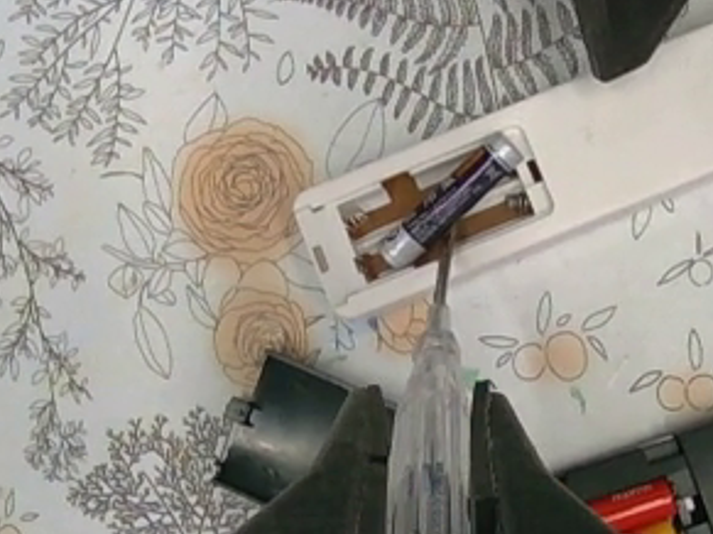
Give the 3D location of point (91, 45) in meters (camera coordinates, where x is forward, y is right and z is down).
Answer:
(0.282, -0.074, -0.063)

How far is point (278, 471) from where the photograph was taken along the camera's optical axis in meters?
0.26

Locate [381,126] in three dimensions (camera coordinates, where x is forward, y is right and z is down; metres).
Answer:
(0.265, 0.007, -0.038)

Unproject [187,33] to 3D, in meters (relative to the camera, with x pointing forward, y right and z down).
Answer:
(0.277, -0.047, -0.066)

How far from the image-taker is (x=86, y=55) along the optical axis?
0.925ft

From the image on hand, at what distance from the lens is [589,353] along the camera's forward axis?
25.0 cm

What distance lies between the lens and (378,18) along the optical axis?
26.8 cm

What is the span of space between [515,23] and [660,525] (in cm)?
13.8

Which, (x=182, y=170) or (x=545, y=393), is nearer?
(x=545, y=393)

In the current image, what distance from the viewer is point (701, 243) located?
247 mm

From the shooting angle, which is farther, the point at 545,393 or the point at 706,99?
the point at 545,393

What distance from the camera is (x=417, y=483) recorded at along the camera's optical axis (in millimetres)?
112

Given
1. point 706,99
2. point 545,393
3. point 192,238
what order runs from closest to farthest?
point 706,99 < point 545,393 < point 192,238

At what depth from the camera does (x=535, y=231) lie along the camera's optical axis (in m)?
0.23

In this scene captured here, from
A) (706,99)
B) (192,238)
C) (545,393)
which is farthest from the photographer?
(192,238)

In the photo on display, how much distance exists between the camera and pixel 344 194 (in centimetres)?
24.4

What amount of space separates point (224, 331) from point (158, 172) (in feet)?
0.16

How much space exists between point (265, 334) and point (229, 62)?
3.02 inches

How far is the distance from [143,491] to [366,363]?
2.79 inches

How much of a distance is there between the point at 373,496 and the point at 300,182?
174 mm

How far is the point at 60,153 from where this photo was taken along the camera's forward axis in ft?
0.92

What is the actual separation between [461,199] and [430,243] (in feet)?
0.04

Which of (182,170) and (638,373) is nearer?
(638,373)
